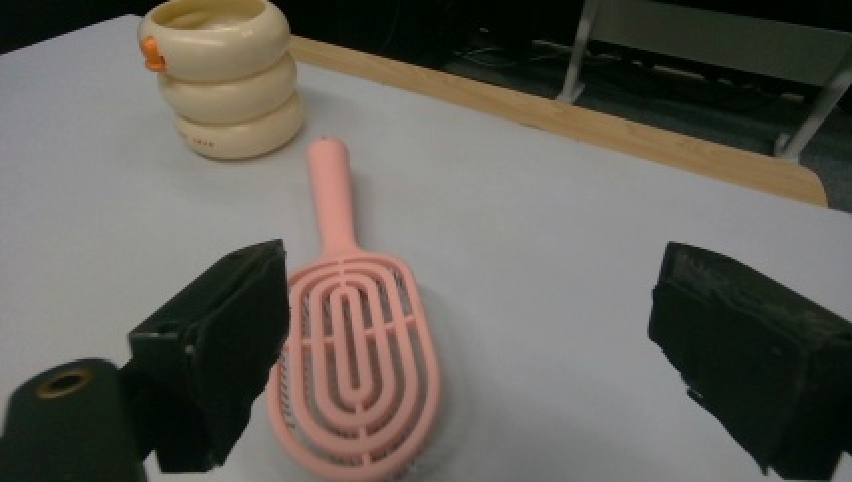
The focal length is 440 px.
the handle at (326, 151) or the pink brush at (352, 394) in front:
pink brush
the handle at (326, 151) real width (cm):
2.3
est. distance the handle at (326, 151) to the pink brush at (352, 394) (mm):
175
